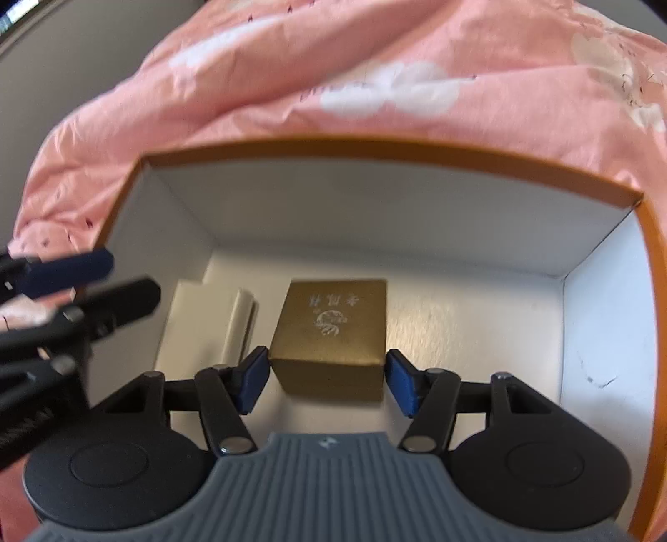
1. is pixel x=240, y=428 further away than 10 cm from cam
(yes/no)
No.
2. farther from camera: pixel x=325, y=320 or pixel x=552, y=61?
Pixel x=552, y=61.
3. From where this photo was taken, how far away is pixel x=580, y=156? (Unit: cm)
~17.5 cm.
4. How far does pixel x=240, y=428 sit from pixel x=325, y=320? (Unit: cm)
~8.1 cm.
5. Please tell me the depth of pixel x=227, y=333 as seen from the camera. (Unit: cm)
~20.4 cm.
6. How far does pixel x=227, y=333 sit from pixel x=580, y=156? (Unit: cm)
~30.5 cm.
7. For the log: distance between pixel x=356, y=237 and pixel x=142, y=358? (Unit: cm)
~17.5 cm.
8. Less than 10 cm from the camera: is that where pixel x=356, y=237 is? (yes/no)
No.
